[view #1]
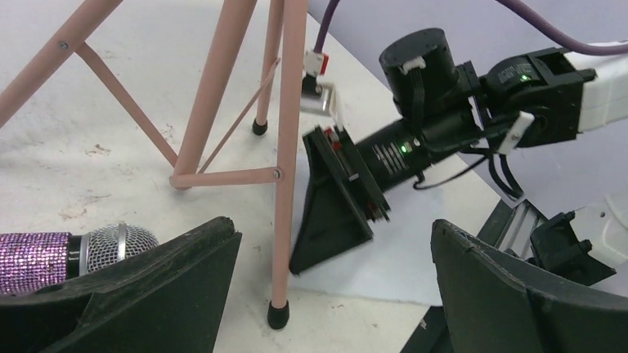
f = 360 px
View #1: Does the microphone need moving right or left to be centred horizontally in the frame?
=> right
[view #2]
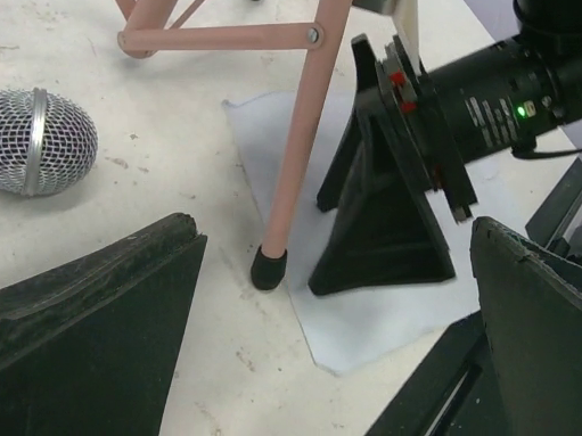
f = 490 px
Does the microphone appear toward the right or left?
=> left
